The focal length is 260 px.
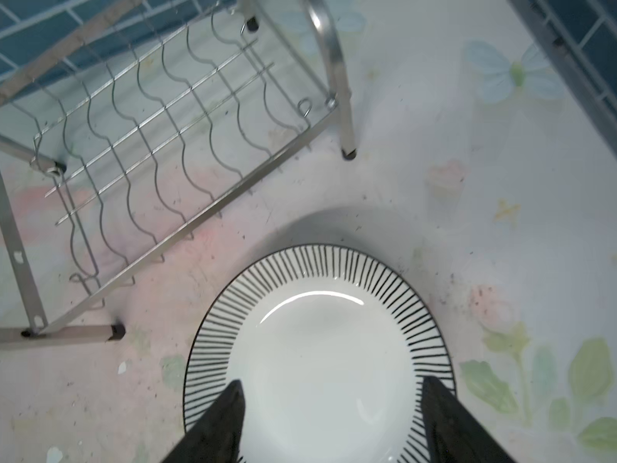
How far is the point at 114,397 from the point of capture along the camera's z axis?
0.282 metres

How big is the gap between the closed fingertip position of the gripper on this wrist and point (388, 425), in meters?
0.159

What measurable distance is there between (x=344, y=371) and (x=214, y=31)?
442mm

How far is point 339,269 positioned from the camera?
234mm

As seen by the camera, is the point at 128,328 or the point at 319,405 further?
the point at 128,328

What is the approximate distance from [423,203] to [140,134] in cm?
36.8

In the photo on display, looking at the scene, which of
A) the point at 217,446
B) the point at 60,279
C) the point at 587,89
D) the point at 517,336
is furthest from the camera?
the point at 60,279

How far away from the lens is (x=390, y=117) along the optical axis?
29.8 centimetres

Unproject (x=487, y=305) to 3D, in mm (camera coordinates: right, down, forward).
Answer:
(167, 64, 227)

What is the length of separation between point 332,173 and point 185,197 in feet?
0.589

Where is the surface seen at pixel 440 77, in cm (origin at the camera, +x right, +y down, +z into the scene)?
(15.6, -16.8, 29.8)

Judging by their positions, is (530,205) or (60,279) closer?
(530,205)

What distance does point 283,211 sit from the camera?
0.968 feet

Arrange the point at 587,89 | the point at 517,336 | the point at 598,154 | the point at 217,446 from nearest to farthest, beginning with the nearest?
the point at 217,446 < the point at 517,336 < the point at 598,154 < the point at 587,89

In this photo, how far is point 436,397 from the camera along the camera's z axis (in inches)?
3.06

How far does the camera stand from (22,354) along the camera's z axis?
318mm

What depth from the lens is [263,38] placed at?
0.363 meters

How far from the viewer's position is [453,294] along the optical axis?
0.236 metres

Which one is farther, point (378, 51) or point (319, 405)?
point (378, 51)

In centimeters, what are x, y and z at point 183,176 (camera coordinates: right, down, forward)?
(-15.1, -6.2, 33.3)

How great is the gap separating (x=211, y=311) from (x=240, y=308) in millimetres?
24

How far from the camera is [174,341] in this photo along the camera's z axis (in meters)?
0.283

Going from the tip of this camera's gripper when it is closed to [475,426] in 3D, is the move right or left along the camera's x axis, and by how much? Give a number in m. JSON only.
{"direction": "right", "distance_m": 0.038}

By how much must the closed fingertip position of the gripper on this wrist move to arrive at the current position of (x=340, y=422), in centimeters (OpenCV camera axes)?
(2.1, 10.3, 12.9)

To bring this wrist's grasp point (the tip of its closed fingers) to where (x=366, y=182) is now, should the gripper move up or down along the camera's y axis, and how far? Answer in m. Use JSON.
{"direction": "up", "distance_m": 0.103}

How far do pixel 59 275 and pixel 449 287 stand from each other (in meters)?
0.445

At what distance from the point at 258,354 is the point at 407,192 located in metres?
0.212
